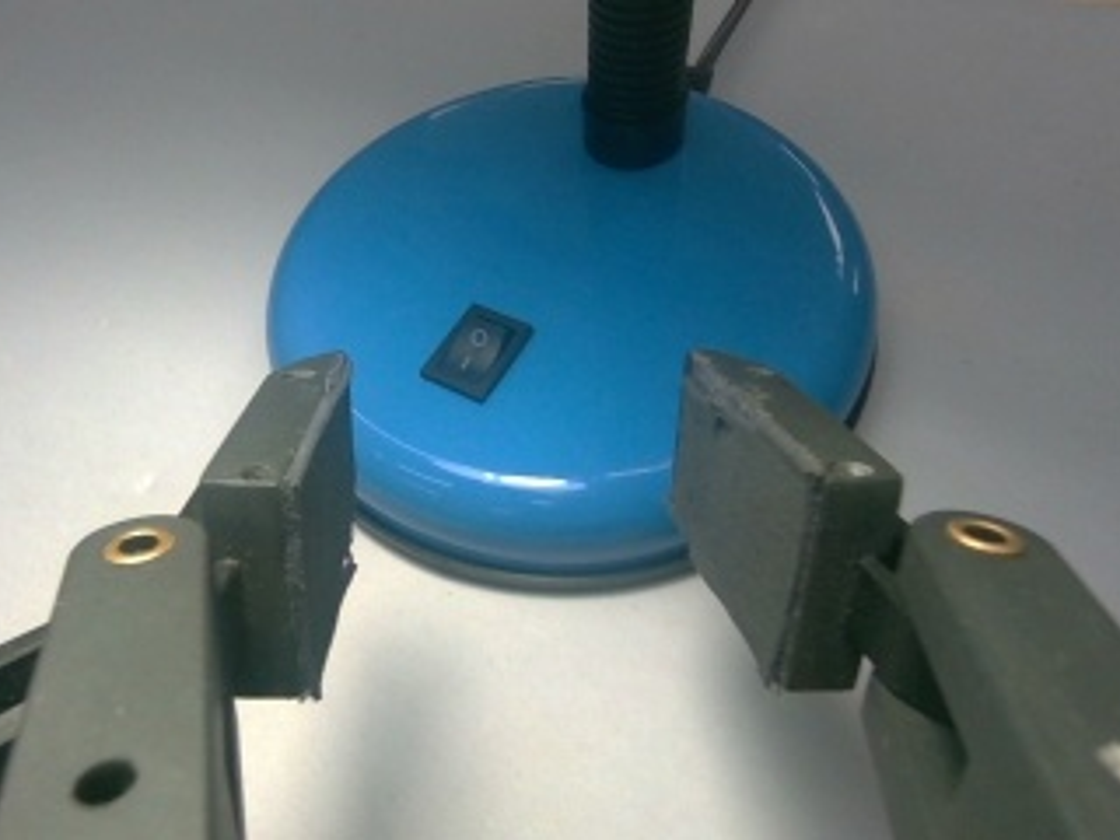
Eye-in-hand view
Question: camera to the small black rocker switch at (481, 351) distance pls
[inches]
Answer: 6.2 inches

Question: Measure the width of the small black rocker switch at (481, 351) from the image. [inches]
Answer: 0.6 inches

